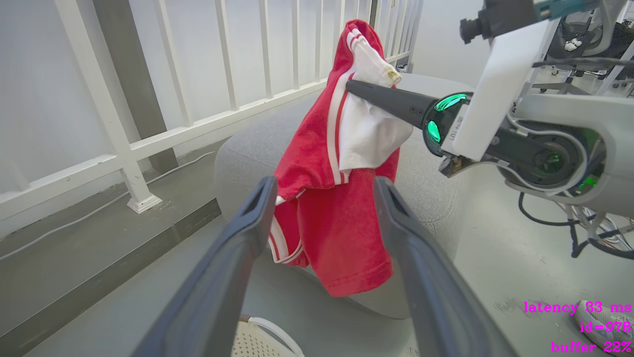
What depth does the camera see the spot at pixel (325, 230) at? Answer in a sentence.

The spot at pixel (325, 230) has a depth from the camera of 23.7 centimeters.

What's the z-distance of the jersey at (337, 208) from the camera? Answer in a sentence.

In camera coordinates, the jersey at (337, 208) has a depth of 22.7 centimeters.

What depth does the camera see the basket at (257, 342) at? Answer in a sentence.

The camera is separated from the basket at (257, 342) by 42.1 centimeters.

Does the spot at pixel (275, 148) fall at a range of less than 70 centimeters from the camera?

Yes.

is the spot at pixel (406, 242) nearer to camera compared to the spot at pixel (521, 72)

Yes.

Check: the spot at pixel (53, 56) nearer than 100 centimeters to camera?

Yes.

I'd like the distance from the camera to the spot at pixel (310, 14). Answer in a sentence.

From the lens, the spot at pixel (310, 14) is about 127.8 centimeters away.

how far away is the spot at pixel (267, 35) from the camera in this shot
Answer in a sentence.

The distance from the camera to the spot at pixel (267, 35) is 93.4 centimeters.

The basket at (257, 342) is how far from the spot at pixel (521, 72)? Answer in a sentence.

The distance separating the spot at pixel (521, 72) and the basket at (257, 342) is roughly 51.1 centimeters.

